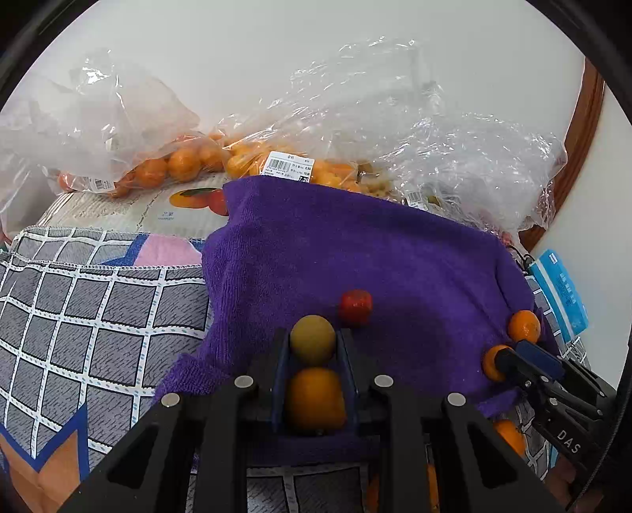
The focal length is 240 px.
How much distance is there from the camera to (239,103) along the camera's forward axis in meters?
0.26

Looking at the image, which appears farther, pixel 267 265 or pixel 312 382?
pixel 267 265

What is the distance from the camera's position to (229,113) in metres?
0.27

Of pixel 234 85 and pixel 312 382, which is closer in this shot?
pixel 312 382

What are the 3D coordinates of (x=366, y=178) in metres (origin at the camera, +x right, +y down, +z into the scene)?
(0.067, -0.118, 0.276)

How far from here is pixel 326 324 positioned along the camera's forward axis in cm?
11.6

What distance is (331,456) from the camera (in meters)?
0.08

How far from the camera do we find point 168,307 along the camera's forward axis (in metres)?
0.14

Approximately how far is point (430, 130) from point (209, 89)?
0.30m

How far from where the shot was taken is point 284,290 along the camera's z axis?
15.8 centimetres

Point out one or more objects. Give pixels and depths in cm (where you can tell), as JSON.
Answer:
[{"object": "small red fruit", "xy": [355, 307], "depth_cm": 14.9}, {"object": "small yellow-green fruit", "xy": [312, 339], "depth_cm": 11.0}, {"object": "purple towel", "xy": [395, 256], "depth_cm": 22.6}, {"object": "orange", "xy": [314, 398], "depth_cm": 9.5}, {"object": "checked cloth", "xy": [79, 315]}]

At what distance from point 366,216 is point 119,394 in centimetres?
24.5

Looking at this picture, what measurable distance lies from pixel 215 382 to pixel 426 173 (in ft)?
0.96

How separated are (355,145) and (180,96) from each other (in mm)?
255

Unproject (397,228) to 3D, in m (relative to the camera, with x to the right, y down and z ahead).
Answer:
(0.089, -0.048, 0.241)

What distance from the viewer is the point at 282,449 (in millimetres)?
76

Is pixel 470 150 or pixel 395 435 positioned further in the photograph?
pixel 470 150

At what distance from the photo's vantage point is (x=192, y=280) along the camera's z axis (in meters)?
0.15
